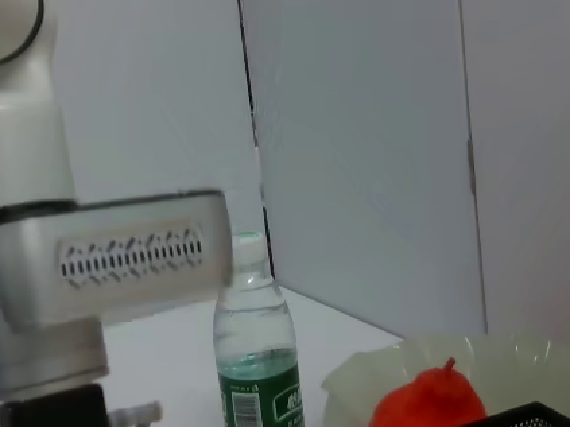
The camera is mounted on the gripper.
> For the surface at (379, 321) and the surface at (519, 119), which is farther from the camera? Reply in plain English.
It would be the surface at (379, 321).
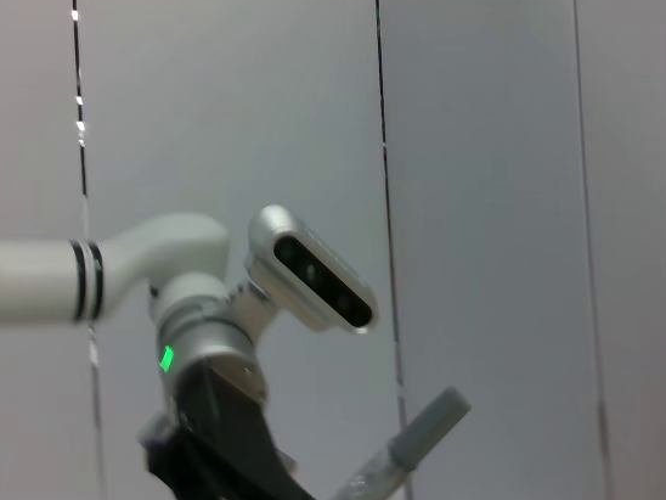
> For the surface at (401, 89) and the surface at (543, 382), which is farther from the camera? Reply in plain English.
It would be the surface at (401, 89).
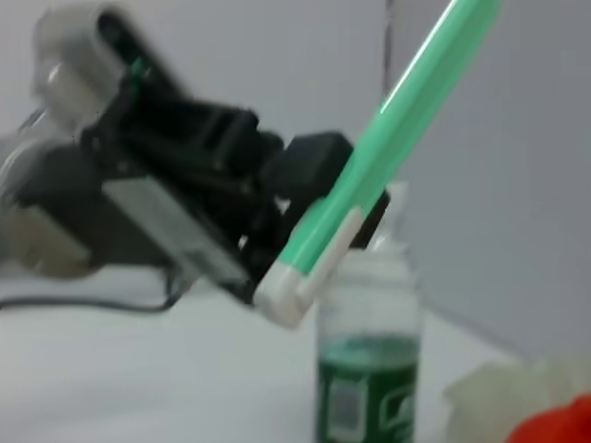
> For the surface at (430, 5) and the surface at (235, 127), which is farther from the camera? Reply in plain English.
It would be the surface at (430, 5).
